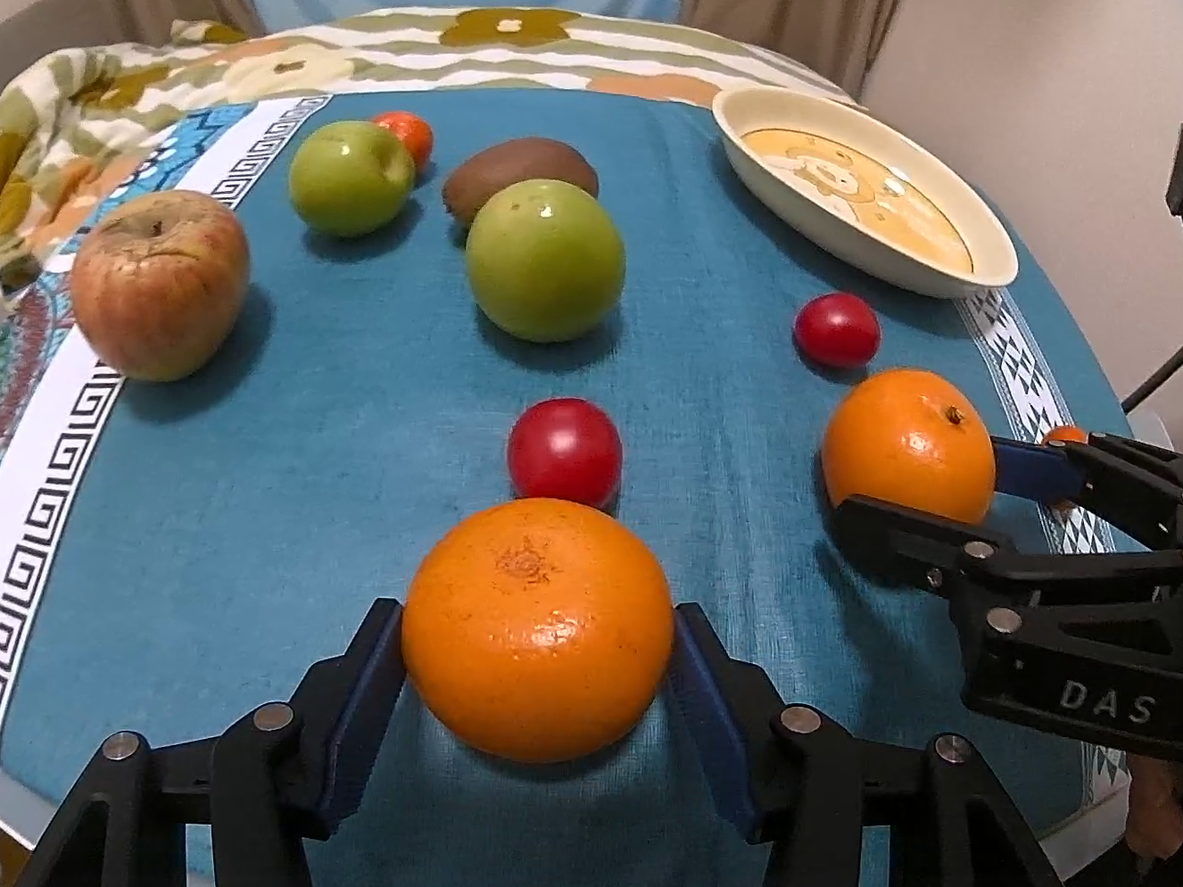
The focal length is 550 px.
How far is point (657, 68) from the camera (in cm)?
75.8
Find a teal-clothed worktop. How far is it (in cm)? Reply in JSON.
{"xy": [229, 494], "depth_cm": 15.3}
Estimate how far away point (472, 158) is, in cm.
19.6
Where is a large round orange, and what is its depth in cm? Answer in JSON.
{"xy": [538, 629], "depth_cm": 9.4}
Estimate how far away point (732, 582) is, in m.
0.15
